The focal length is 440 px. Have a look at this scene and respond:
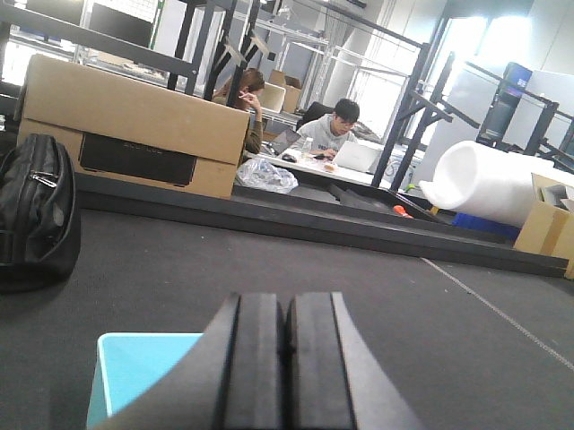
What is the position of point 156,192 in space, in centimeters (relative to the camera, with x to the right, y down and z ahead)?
(-27.7, -0.8, 102.9)

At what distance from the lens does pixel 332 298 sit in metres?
0.103

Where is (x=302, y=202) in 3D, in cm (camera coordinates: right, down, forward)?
(8.9, 2.2, 150.4)

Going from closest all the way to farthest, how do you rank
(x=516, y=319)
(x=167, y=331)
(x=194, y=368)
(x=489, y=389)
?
(x=194, y=368) → (x=167, y=331) → (x=489, y=389) → (x=516, y=319)

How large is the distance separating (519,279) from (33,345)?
1.472m

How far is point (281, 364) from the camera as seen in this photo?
0.084 m

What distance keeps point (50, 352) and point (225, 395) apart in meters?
0.571

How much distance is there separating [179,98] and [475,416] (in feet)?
2.726

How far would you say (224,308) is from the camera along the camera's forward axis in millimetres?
104

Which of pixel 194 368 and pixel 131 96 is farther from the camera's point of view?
pixel 131 96

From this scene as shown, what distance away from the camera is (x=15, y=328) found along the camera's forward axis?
57.6 cm

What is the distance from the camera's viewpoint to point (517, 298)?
1.303m

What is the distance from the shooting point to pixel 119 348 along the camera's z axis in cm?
46.4

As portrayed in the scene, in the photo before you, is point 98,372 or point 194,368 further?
point 98,372

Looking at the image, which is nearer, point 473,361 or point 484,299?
point 473,361

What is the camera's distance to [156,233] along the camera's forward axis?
3.226 feet

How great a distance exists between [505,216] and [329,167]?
1.169 metres

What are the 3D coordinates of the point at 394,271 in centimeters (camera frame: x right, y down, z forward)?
(32.2, 20.9, 122.0)

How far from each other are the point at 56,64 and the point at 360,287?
31.83 inches

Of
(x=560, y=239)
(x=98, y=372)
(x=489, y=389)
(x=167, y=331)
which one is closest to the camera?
(x=98, y=372)

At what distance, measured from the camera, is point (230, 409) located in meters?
0.073

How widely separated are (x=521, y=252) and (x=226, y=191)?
1.095 metres

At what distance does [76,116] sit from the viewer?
36.77 inches
